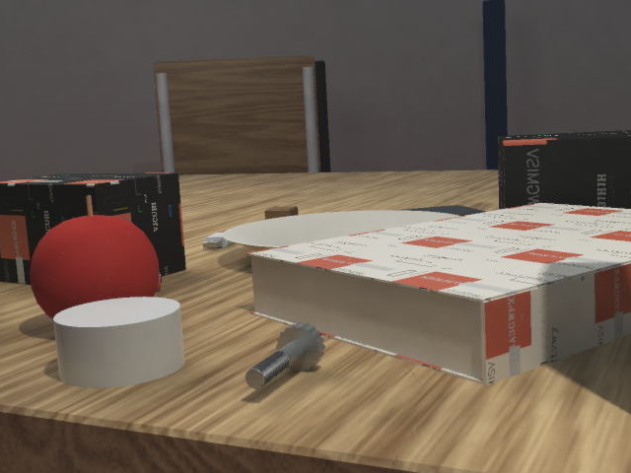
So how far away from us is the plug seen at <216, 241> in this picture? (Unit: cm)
64.7cm
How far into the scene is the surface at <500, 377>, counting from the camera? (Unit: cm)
31.0cm
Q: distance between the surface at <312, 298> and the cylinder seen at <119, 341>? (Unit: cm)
10.0cm
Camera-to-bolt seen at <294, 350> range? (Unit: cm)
32.4cm
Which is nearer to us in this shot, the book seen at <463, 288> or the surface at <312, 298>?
the book seen at <463, 288>
